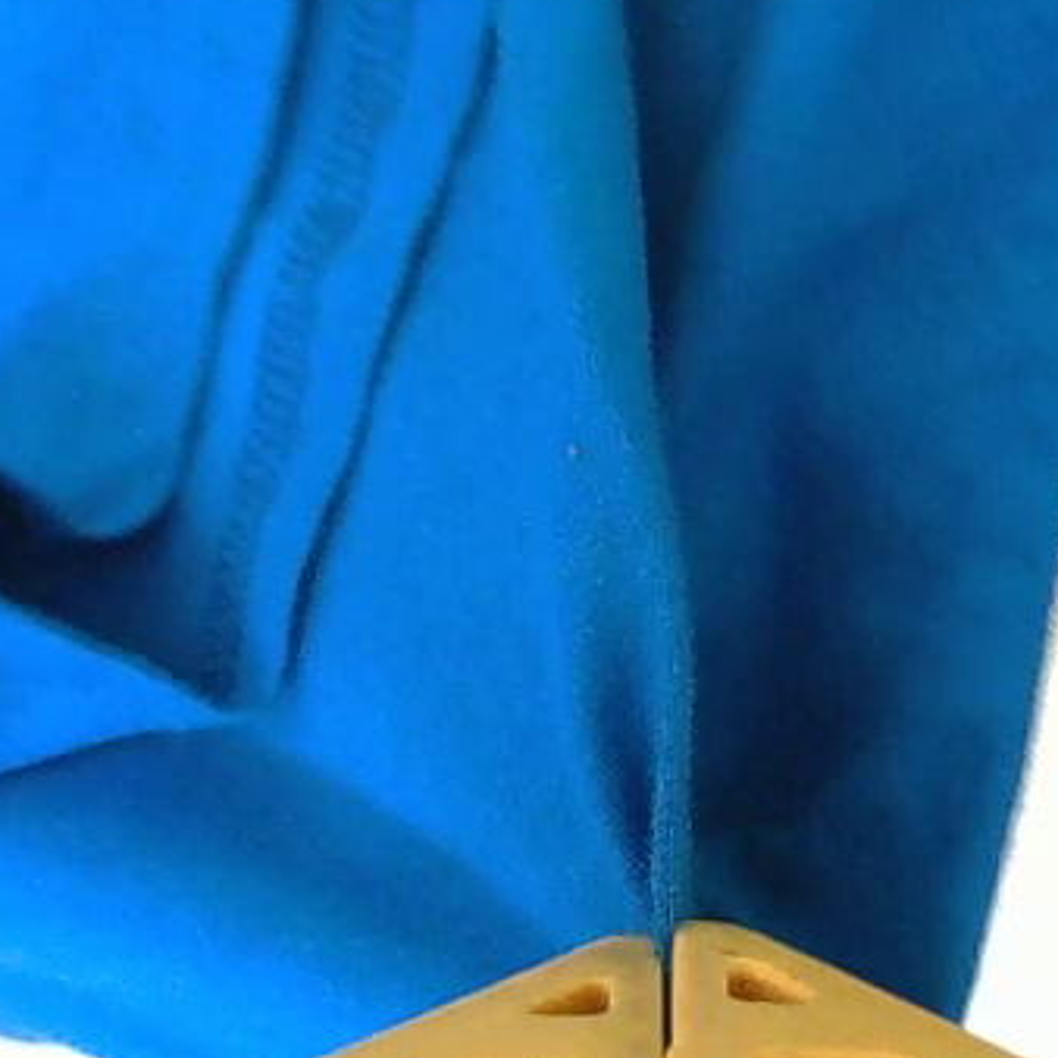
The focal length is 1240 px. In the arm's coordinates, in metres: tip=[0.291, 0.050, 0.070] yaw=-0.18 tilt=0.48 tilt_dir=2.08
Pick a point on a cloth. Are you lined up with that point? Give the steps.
Cloth: at (455, 367)
Where the gripper would land: (807, 812)
Offset right in the image: about -0.049 m
Offset up in the image: about 0.050 m
Image right, in the arm's axes = (cos(yaw), sin(yaw)) = (cos(-0.18), sin(-0.18)) = (0.984, -0.179)
Image up, in the arm's axes = (-sin(yaw), cos(yaw)) = (0.179, 0.984)
Move = offset right * image right + offset up * image up = -0.049 * (0.984, -0.179) + 0.050 * (0.179, 0.984) = (-0.039, 0.058) m
New position = tip + move = (0.291, 0.050) + (-0.039, 0.058) = (0.252, 0.108) m
Length of the move = sqrt((-0.039)^2 + 0.058^2) = 0.070 m
Lined up (within 0.02 m)? 0.070 >= 0.02, so no
